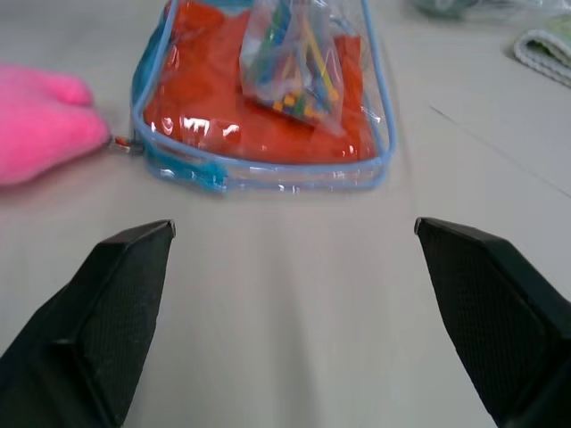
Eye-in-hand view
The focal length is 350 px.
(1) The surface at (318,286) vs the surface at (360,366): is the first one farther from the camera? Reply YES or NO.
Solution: YES
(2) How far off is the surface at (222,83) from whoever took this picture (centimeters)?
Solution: I'd say 25.4 centimeters.
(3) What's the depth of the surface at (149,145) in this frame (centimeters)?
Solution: It's about 22.2 centimeters away.
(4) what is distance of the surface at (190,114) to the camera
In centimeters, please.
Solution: Close to 23.2 centimeters.
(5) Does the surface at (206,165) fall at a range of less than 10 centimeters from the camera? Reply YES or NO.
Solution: NO
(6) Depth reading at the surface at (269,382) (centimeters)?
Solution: I'd say 17.8 centimeters.
